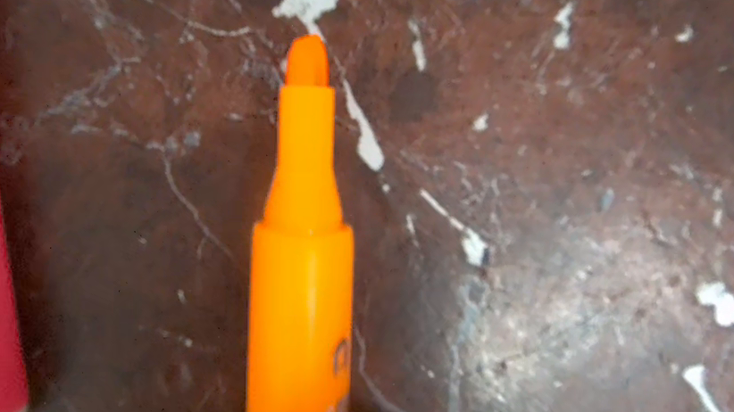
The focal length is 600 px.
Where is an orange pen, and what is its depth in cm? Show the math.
Position in the image: (304, 242)
Opposite edges: (248, 352), (349, 356)
Size in the image = √((349 − 248)² + (356 − 352)²) = 101 px
True size ≈ 1.4 cm
Distance = focal length × true size / size in the image = 600 × 1.4 / 101 = 8.3 cm
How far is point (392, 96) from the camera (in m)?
0.10
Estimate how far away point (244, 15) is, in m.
0.10
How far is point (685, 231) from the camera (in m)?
0.10
